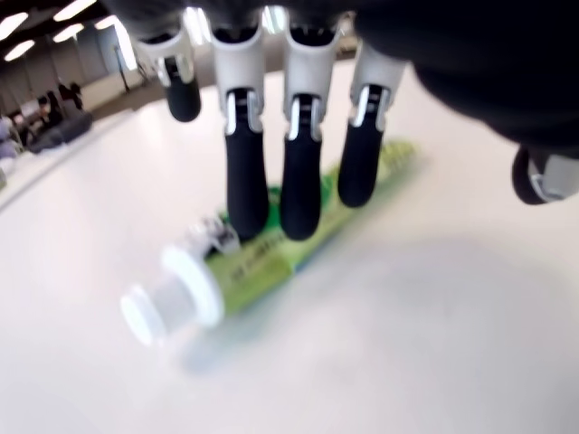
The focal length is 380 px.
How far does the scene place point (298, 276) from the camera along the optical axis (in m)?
0.15

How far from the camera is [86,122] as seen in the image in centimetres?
58.6

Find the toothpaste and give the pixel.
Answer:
[272,245]

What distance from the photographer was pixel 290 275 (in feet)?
0.50
